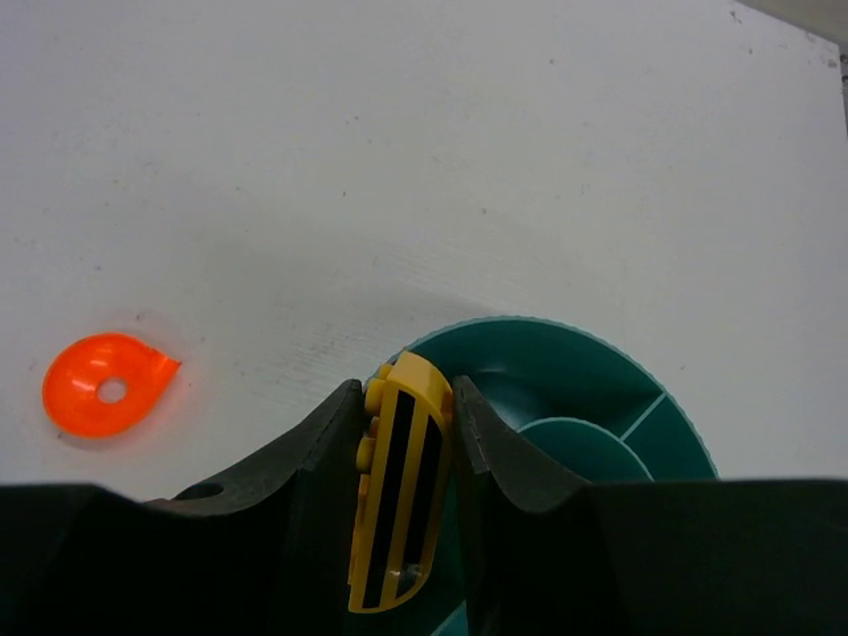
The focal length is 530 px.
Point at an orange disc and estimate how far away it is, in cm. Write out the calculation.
Position in the image: (101, 363)
Edge pixels: (77, 434), (131, 336)
Size in pixels = sqrt((131 - 77)^2 + (434 - 336)^2) = 112 px
Actual size: about 4.7 cm
Distance = focal length * actual size / size in pixels = 530 * 4.7 / 112 = 22.2 cm
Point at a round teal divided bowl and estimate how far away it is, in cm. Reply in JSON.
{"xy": [563, 387], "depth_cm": 22.9}
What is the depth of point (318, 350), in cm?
27.5
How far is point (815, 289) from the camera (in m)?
0.364
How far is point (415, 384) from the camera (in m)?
0.129
